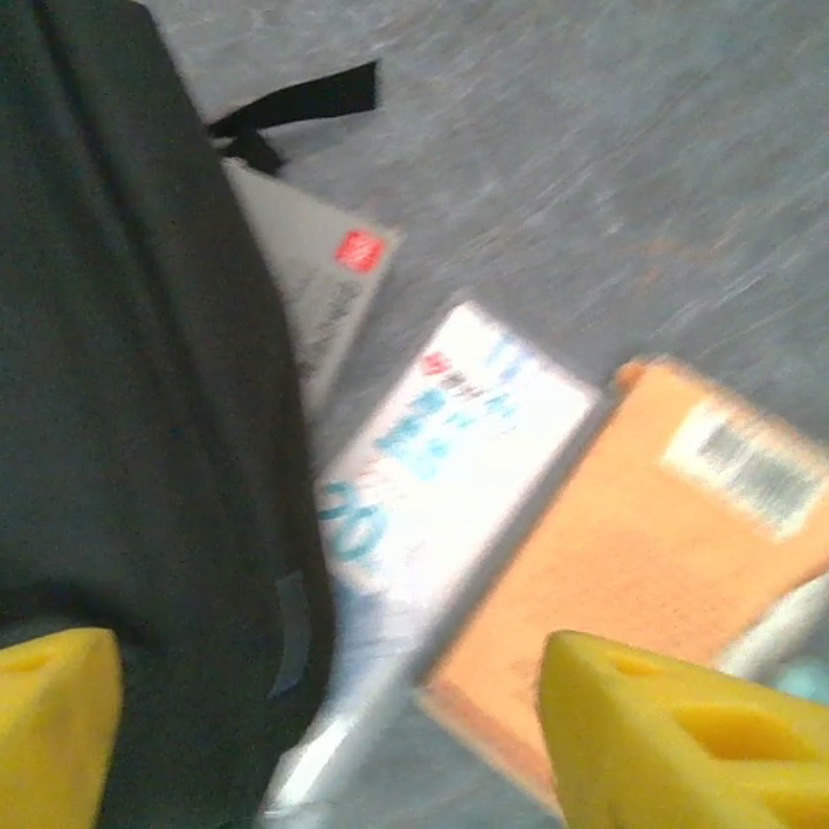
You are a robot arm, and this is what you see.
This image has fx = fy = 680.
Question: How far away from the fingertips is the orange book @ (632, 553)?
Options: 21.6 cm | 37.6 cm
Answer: 21.6 cm

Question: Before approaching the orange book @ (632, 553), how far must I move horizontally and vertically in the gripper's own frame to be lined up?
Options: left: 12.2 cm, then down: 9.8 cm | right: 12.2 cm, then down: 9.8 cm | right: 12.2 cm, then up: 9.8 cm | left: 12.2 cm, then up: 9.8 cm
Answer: right: 12.2 cm, then down: 9.8 cm

